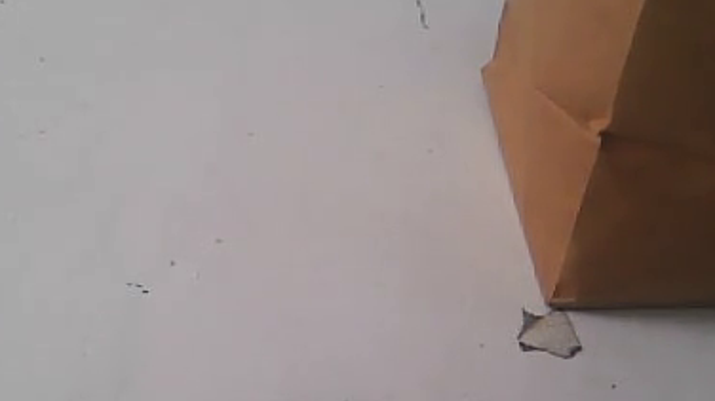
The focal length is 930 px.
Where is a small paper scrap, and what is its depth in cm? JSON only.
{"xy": [550, 335], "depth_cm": 31.3}
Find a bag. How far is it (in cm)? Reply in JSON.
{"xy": [708, 61], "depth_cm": 25.4}
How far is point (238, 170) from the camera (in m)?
0.375
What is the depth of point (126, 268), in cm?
33.2
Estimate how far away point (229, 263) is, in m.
0.334
